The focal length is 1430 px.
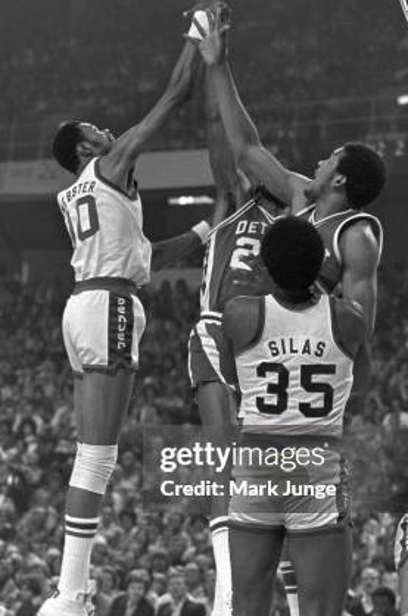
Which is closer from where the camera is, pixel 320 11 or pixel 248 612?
pixel 248 612

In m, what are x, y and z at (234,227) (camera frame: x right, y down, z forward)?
(0.16, -0.41, 7.25)

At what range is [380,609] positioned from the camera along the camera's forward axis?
1189 cm

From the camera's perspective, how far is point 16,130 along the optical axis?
26.6m

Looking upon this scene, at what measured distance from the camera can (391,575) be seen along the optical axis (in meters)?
13.2

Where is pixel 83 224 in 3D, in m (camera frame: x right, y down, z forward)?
(-0.59, -0.41, 7.01)

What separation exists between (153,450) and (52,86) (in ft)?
65.7

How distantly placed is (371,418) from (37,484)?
441cm

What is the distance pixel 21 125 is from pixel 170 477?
18872 mm

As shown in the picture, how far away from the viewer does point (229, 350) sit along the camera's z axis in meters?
5.66

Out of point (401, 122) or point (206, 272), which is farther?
point (401, 122)

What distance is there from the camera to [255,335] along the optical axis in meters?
5.57

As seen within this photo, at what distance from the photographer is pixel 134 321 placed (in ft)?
23.3

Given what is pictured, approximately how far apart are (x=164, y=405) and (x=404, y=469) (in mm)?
10441

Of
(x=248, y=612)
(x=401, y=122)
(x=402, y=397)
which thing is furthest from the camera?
(x=401, y=122)

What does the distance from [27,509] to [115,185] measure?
38.5 ft

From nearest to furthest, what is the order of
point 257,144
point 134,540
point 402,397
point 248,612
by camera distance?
1. point 248,612
2. point 257,144
3. point 134,540
4. point 402,397

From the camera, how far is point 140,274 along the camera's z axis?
7.16 meters

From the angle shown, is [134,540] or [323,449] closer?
[323,449]

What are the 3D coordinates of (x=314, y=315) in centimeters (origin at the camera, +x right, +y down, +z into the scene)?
(43, 3, 557)

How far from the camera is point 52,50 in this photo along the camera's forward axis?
30.1 metres

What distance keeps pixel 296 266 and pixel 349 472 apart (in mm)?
906

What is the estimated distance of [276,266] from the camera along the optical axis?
5.48m
